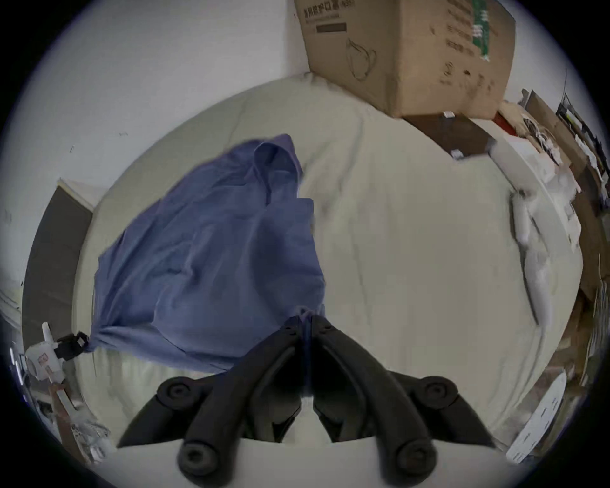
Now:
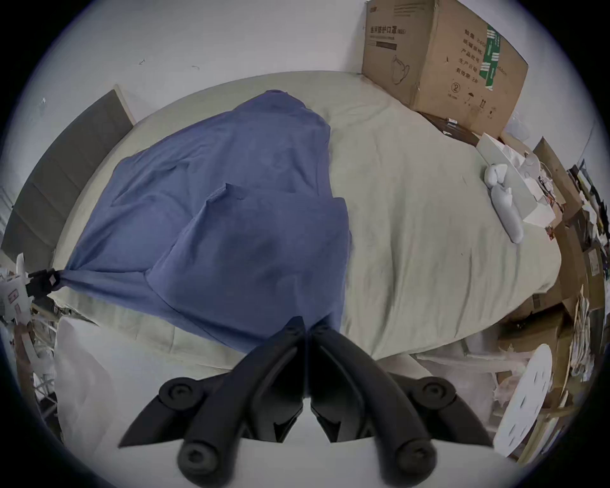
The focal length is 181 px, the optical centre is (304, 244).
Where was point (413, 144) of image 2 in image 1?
[418, 227]
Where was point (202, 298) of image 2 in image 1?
moved
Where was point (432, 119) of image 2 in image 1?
[426, 127]
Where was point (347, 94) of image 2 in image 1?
[294, 123]
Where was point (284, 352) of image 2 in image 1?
on the gripper
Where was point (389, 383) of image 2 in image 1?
on the gripper
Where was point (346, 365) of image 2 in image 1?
on the gripper
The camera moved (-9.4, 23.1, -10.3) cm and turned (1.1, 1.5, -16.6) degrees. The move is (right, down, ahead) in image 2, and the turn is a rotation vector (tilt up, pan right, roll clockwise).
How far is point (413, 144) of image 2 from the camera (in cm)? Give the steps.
Match in image 1: (418, 227)
Lens distortion: too large to triangulate
Depth: about 29.6 cm
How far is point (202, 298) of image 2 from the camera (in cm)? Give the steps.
Match in image 1: it moved, so can't triangulate
Depth: about 14.9 cm
